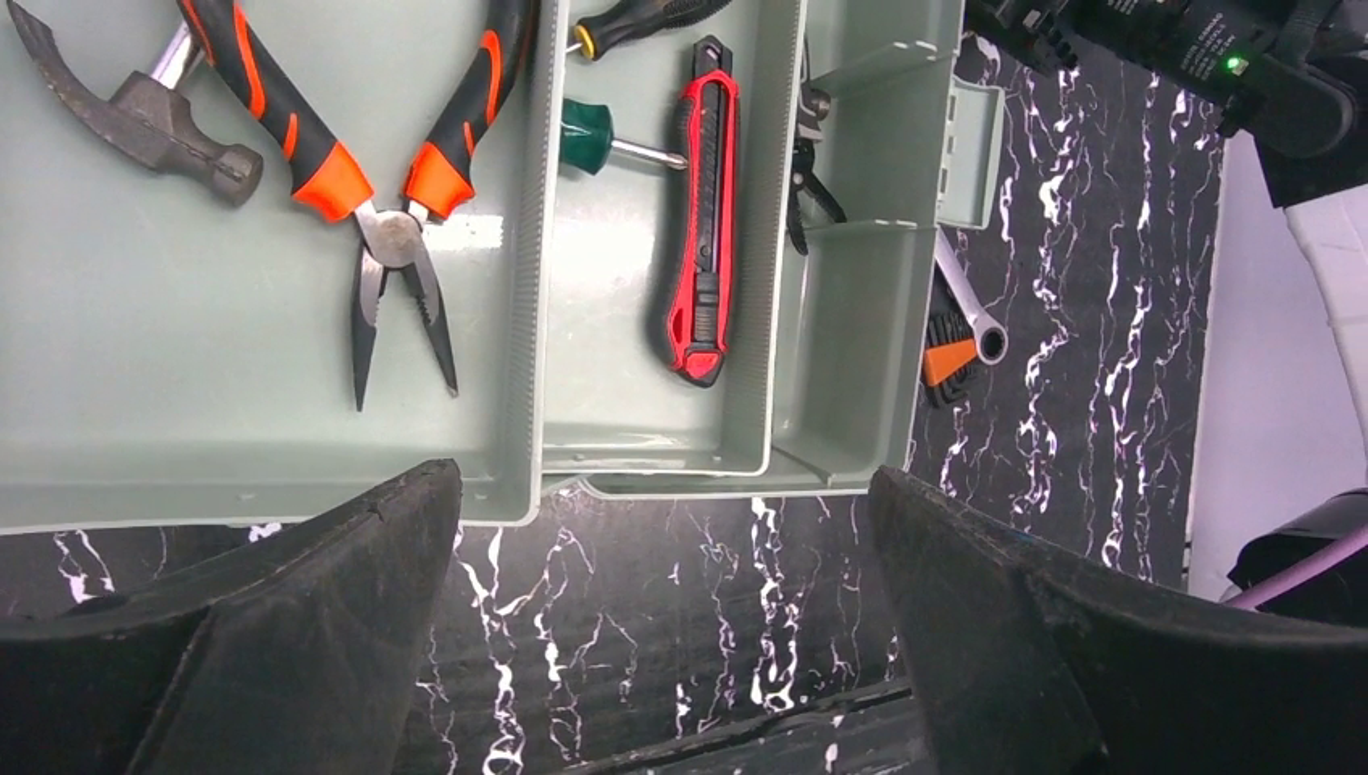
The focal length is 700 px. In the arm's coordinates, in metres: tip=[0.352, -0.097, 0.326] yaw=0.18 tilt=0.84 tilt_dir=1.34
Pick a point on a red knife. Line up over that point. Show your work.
Red knife: at (702, 226)
Going straight down, the gripper lands at: (461, 366)
Offset right in the image ≈ 0.092 m
Offset up in the image ≈ 0.074 m
Image right, in the arm's axes = (cos(yaw), sin(yaw)) = (cos(0.18), sin(0.18)) = (0.984, 0.179)
Image up, in the arm's axes = (-sin(yaw), cos(yaw)) = (-0.179, 0.984)
Move = offset right × image right + offset up × image up = 0.092 × (0.984, 0.179) + 0.074 × (-0.179, 0.984) = (0.077, 0.089) m
New position = tip + move = (0.352, -0.097) + (0.077, 0.089) = (0.429, -0.008) m
Length of the move = √(0.077² + 0.089²) = 0.118 m
Lined up before moving (within 0.02 m)? 0.118 ≥ 0.02, so no
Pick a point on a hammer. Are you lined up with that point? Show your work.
Hammer: at (154, 121)
Going straight down, the gripper lands at: (461, 366)
Offset right in the image ≈ -0.109 m
Offset up in the image ≈ 0.087 m
Image right, in the arm's axes = (cos(yaw), sin(yaw)) = (cos(0.18), sin(0.18)) = (0.984, 0.179)
Image up, in the arm's axes = (-sin(yaw), cos(yaw)) = (-0.179, 0.984)
Move = offset right × image right + offset up × image up = -0.109 × (0.984, 0.179) + 0.087 × (-0.179, 0.984) = (-0.123, 0.066) m
New position = tip + move = (0.352, -0.097) + (-0.123, 0.066) = (0.229, -0.031) m
Length of the move = √((-0.123)² + 0.066²) = 0.140 m
Lined up (within 0.02 m)? 0.140 ≥ 0.02, so no
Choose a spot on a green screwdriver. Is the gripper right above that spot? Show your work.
Green screwdriver: at (605, 142)
Going straight down, the gripper lands at: (461, 366)
Offset right in the image ≈ 0.039 m
Offset up in the image ≈ 0.104 m
Image right, in the arm's axes = (cos(yaw), sin(yaw)) = (cos(0.18), sin(0.18)) = (0.984, 0.179)
Image up, in the arm's axes = (-sin(yaw), cos(yaw)) = (-0.179, 0.984)
Move = offset right × image right + offset up × image up = 0.039 × (0.984, 0.179) + 0.104 × (-0.179, 0.984) = (0.020, 0.109) m
New position = tip + move = (0.352, -0.097) + (0.020, 0.109) = (0.372, 0.012) m
Length of the move = √(0.020² + 0.109²) = 0.111 m
Lined up (within 0.02 m)? 0.111 ≥ 0.02, so no
